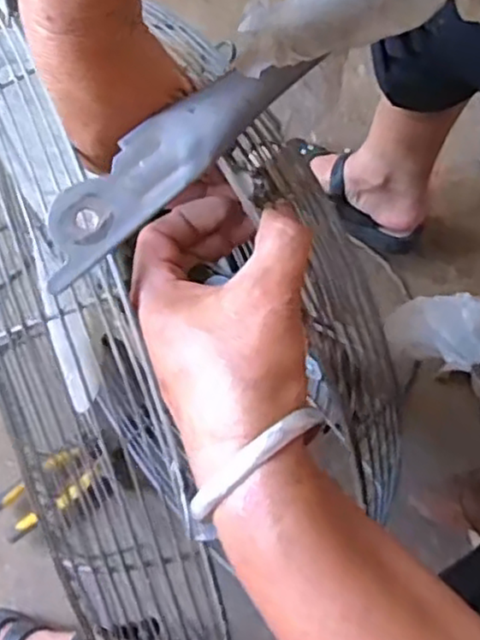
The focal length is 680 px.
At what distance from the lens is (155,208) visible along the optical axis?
0.276 metres

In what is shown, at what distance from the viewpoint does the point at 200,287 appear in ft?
0.966

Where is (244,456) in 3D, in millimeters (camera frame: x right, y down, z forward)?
(0, 45, 258)

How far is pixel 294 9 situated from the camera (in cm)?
29.4

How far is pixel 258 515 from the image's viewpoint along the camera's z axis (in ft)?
0.838

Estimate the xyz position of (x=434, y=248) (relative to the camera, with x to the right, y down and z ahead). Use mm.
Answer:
(249, -101, 907)

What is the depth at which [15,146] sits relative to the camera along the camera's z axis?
0.320 meters

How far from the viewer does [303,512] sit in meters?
0.257

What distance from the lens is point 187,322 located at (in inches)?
11.07

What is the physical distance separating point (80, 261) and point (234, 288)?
64 millimetres

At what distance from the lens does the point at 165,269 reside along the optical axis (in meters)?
0.304

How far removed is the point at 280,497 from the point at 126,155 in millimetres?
142

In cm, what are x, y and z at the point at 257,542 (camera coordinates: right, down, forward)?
(0.5, 7.2, 25.5)

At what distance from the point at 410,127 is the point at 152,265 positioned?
0.445 metres

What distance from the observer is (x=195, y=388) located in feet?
0.895
